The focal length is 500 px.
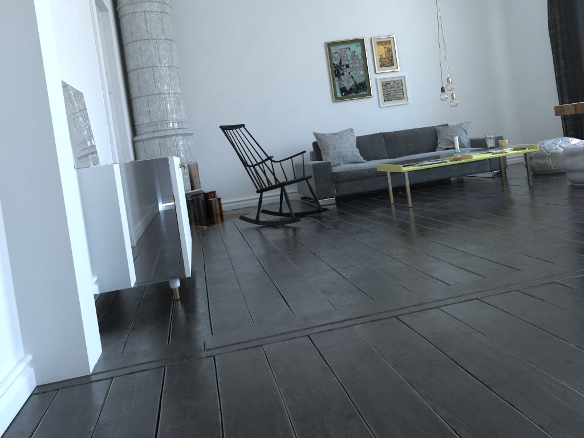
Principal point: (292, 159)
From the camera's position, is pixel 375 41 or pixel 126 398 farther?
pixel 375 41

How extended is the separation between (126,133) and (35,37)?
142 inches

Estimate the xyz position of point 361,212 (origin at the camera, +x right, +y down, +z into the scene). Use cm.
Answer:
(65, 50, 467)

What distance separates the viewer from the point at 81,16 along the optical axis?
3.72 meters

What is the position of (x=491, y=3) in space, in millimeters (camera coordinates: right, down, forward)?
(2885, -2243, 7248)

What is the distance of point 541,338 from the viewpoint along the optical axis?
5.08 feet

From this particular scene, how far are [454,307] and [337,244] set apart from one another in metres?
1.50

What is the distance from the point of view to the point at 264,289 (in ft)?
8.34

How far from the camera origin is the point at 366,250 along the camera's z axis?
308cm

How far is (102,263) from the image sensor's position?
2.44 m

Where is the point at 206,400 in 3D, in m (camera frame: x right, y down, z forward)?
(-0.25, 0.70, 1.46)

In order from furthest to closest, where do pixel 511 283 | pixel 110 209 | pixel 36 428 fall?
1. pixel 110 209
2. pixel 511 283
3. pixel 36 428

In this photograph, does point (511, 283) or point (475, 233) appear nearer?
point (511, 283)

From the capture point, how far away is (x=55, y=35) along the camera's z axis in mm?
2834

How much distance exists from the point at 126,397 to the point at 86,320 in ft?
1.25

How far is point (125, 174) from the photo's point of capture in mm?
2461

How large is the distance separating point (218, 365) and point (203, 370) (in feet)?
0.18

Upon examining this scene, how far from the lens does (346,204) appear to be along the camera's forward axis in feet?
17.7

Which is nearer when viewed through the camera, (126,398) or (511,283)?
(126,398)

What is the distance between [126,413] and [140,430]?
0.42 feet

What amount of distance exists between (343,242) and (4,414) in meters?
2.32

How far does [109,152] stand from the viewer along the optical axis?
13.4 ft

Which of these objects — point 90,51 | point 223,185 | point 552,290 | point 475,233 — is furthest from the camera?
point 223,185
